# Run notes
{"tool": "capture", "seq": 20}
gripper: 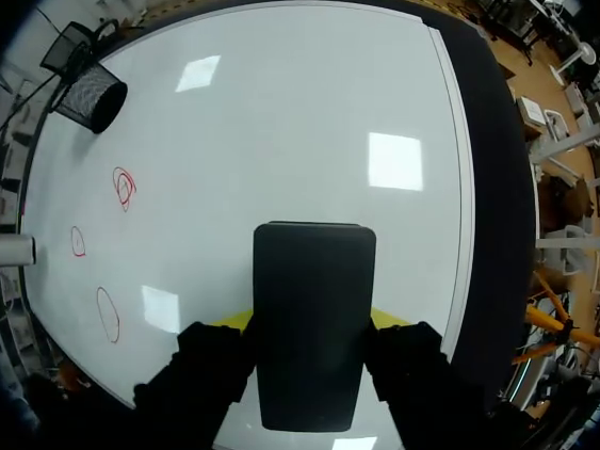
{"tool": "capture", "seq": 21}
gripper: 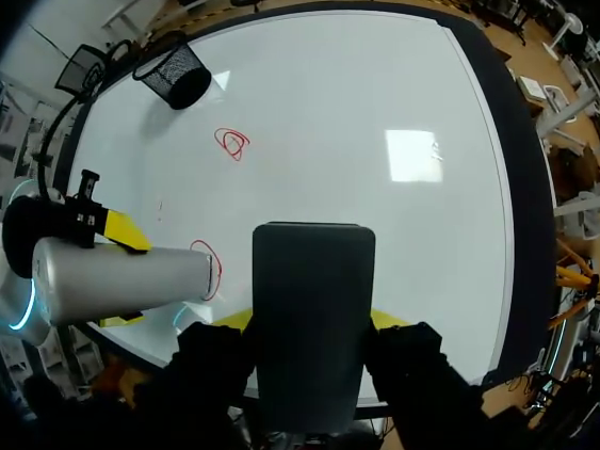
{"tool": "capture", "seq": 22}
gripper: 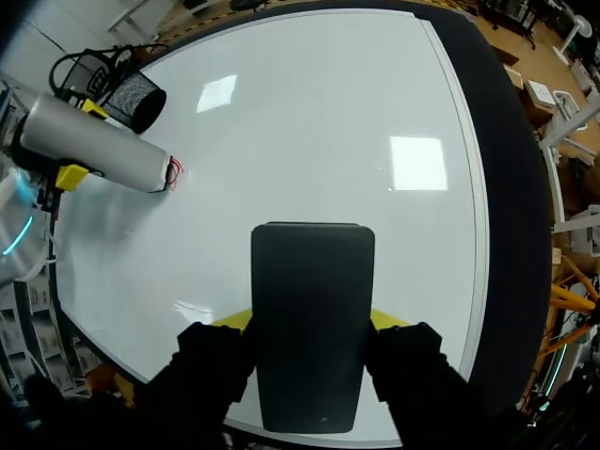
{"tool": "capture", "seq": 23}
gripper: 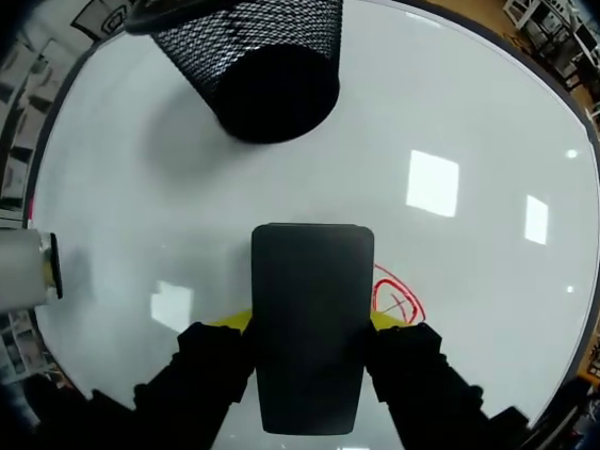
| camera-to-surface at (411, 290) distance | 112 mm |
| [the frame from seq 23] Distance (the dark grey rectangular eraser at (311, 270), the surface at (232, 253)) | 57 mm |
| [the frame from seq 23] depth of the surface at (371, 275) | 87 mm |
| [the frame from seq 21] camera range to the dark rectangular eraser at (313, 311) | 88 mm |
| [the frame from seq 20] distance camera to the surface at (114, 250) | 181 mm |
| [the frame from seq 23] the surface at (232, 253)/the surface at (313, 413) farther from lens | The surface at (232, 253) |
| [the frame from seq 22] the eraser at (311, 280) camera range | 86 mm |
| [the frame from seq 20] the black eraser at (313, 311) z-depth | 85 mm |
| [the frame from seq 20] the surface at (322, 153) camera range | 170 mm |
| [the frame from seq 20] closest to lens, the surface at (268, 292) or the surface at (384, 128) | The surface at (268, 292) |
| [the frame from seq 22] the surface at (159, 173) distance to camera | 203 mm |
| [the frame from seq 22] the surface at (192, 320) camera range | 210 mm |
